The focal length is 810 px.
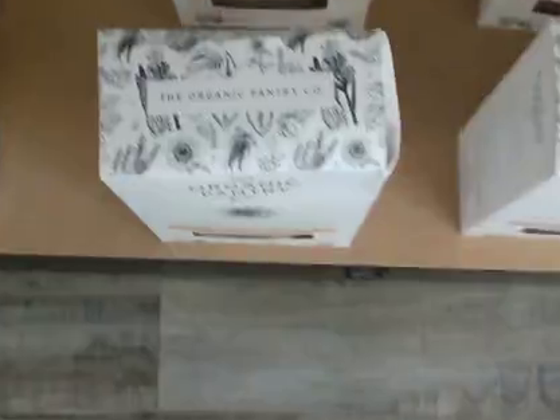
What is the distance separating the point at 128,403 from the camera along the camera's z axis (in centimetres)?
56.1

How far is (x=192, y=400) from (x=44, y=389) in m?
0.106

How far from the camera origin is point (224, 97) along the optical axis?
33.3 cm

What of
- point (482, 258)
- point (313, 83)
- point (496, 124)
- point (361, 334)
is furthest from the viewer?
point (361, 334)

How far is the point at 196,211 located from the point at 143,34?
9.4cm

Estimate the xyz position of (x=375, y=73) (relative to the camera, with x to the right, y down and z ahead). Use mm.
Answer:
(38, -54, 331)

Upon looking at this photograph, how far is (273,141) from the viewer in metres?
0.331

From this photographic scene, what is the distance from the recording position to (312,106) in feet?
1.086

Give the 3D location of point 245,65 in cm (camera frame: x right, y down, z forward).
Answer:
(-1.4, -5.9, 33.5)

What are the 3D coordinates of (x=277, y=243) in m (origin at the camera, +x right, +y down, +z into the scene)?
(-0.002, 0.021, 0.501)

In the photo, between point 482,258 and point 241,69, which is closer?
point 241,69

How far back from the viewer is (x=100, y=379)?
1.852 ft

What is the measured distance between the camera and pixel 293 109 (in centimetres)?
33.1

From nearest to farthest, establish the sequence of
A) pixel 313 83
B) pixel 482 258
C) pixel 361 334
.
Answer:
pixel 313 83
pixel 482 258
pixel 361 334

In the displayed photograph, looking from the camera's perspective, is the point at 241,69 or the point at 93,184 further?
the point at 93,184

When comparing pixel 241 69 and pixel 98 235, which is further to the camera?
pixel 98 235

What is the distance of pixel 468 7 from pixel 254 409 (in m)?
0.304

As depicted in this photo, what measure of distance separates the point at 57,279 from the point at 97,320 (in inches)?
1.66

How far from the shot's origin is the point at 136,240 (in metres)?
0.511

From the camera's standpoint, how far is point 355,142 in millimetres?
331

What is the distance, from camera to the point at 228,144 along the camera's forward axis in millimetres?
332

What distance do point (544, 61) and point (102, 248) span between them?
287 mm

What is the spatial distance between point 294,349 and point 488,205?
0.190 metres
